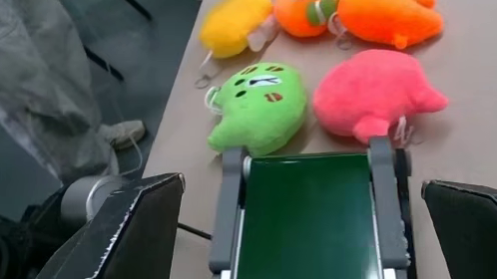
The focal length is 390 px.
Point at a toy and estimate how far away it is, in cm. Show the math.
Position in the image: (377, 88)
Endpoints: (317, 119), (423, 71)
Size in pixels = √((423 - 317)² + (119 - 71)²) = 116 px
Physical size ≈ 9.5 cm
Distance from the camera = focal length · physical size / size in pixels = 390 · 9.5 / 116 = 31.9 cm
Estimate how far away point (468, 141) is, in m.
0.330
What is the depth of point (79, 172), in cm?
115.3
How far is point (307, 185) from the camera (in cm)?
25.7
